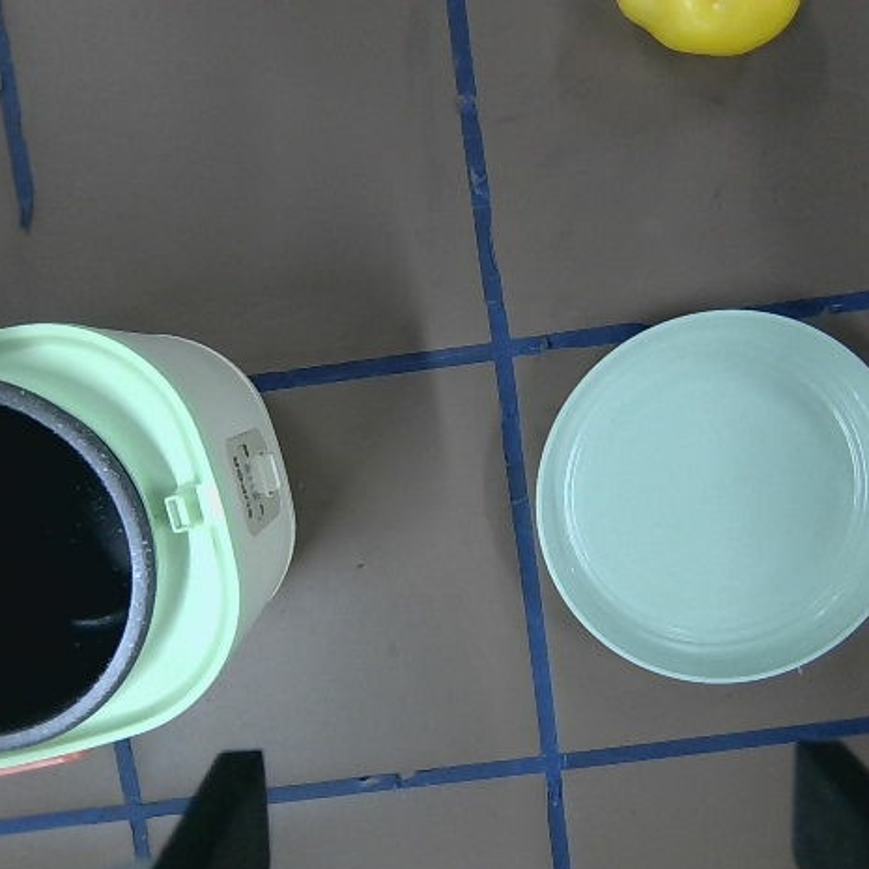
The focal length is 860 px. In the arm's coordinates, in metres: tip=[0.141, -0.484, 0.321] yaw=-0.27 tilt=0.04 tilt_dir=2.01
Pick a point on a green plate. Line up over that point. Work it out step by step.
Green plate: pixel (727, 481)
Where the gripper would land: (500, 517)
Gap right in the picture ≈ 0.124 m
Gap up in the picture ≈ 0.020 m
Picture right, in the arm's axes = (cos(yaw), sin(yaw)) = (cos(-0.27), sin(-0.27)) = (0.964, -0.267)
Picture up, in the arm's axes = (-sin(yaw), cos(yaw)) = (0.267, 0.964)
Move = gap right · picture right + gap up · picture up = 0.124 · (0.964, -0.267) + 0.020 · (0.267, 0.964) = (0.125, -0.014) m
New position = tip + move = (0.141, -0.484) + (0.125, -0.014) = (0.266, -0.498) m
Distance to move = √(0.125² + (-0.014)²) = 0.126 m
Lined up before moving (within 0.02 m)? 0.126 ≥ 0.02, so no
